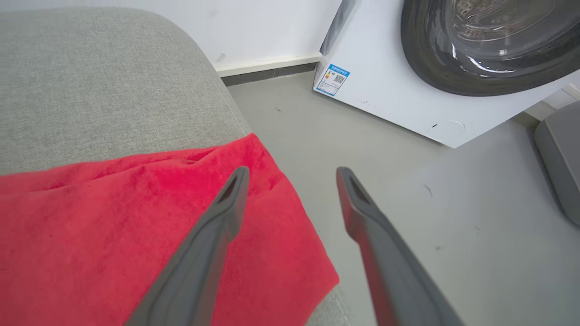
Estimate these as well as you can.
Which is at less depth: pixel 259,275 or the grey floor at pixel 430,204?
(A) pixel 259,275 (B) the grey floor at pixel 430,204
(A)
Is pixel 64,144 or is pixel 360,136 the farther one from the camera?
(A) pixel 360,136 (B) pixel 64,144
(A)
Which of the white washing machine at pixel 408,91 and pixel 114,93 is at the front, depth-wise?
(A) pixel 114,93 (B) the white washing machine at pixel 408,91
(A)
